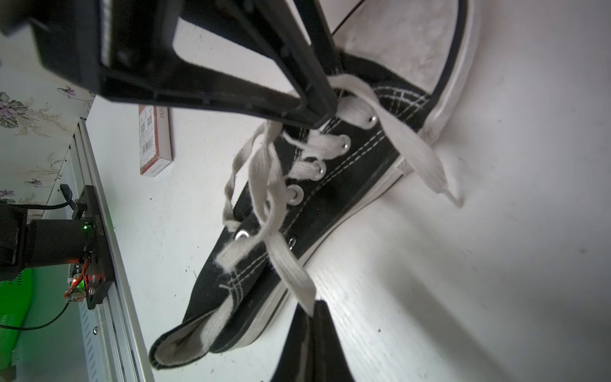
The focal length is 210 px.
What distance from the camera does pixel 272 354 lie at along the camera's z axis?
6.5cm

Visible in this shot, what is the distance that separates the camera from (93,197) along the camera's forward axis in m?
0.373

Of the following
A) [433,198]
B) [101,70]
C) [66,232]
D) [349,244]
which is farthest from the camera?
[66,232]

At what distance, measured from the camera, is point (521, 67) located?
0.102m

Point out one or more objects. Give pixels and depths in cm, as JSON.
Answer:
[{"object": "shoe", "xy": [347, 172], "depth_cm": 10.5}]

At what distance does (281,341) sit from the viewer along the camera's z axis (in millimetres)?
70

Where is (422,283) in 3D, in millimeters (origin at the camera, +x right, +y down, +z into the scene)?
(62, 46, 114)

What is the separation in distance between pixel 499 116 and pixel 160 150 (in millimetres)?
303

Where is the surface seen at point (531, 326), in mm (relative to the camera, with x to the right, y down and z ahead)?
(97, 55, 92)

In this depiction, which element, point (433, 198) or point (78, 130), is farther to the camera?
point (78, 130)

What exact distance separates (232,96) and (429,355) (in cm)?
14.5

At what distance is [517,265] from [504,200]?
27 mm

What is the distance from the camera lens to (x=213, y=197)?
0.212 metres

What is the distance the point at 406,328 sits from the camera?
0.116 m

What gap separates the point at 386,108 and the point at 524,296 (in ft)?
0.323

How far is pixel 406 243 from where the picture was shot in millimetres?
120

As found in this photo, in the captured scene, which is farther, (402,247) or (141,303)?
(141,303)

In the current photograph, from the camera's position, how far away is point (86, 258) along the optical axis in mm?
324
